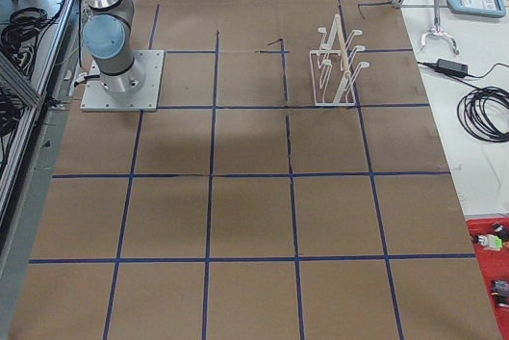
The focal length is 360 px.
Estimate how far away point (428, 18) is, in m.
1.48
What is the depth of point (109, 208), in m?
1.01
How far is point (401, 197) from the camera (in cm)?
102.4
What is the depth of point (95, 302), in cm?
89.7
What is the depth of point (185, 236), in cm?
97.6
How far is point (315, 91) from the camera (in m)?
1.20
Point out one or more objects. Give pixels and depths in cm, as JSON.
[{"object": "black power adapter", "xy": [446, 65], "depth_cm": 133.0}, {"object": "coiled black cable", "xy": [489, 115], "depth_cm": 121.9}]
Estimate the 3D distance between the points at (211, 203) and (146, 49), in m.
0.62
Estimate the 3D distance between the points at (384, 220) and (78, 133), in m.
0.96
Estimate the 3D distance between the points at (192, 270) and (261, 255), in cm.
18.4
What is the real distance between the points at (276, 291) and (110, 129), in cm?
70.1
